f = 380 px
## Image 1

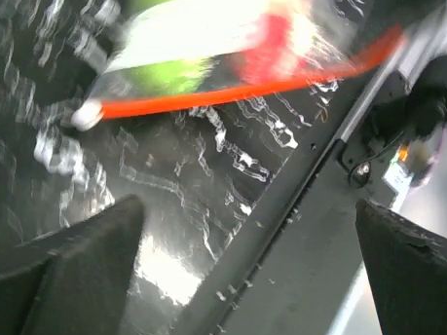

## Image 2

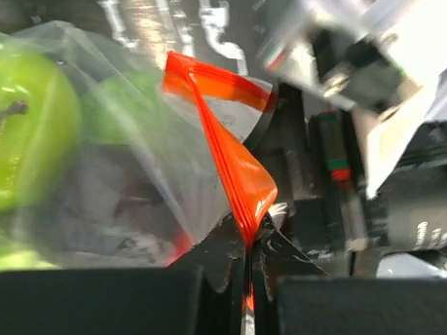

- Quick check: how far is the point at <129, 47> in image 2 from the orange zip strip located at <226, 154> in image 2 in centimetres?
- approx. 16.9 cm
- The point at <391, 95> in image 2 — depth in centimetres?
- approx. 10.9 cm
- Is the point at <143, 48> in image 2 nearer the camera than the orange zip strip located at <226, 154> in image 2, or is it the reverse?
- the orange zip strip located at <226, 154> in image 2
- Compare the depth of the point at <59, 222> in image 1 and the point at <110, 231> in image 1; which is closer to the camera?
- the point at <110, 231> in image 1
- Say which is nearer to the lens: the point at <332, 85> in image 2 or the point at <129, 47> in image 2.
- the point at <332, 85> in image 2
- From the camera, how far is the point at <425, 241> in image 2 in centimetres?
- approx. 15.3 cm
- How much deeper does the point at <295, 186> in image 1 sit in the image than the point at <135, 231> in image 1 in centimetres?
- approx. 31.5 cm
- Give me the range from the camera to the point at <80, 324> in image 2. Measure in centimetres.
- approx. 3.2 cm
